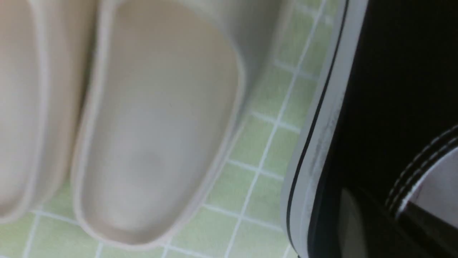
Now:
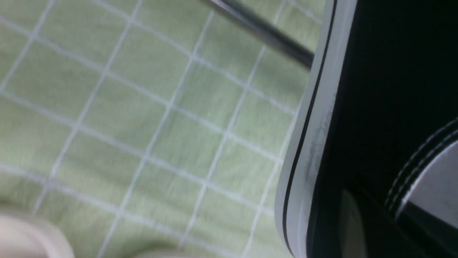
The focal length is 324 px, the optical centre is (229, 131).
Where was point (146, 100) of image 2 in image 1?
out of view
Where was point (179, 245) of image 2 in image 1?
out of view
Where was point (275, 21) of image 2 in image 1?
out of view
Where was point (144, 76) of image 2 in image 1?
out of view
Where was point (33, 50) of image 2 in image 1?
out of view
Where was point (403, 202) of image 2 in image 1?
on the gripper
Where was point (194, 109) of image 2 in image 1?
out of view
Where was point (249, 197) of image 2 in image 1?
out of view
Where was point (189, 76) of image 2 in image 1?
out of view
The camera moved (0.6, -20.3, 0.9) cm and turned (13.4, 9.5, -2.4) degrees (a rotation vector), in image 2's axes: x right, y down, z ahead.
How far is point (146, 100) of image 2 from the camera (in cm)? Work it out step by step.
In image 1: out of view, so can't triangulate
Estimated depth ~ 23.6 cm
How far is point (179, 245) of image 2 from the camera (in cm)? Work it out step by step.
In image 1: out of view, so can't triangulate
Estimated depth ~ 23.9 cm
